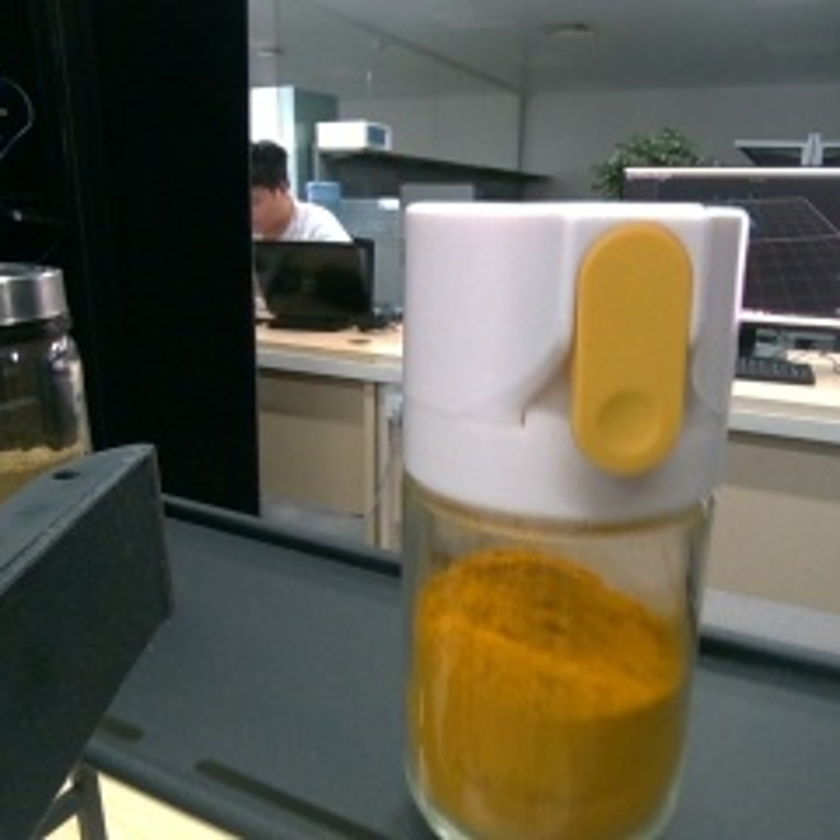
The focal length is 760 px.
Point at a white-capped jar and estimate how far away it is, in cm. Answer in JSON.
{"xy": [561, 526], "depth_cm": 12.5}
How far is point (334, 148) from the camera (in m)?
4.630
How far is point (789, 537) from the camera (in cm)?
137.6
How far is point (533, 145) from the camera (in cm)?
594.5
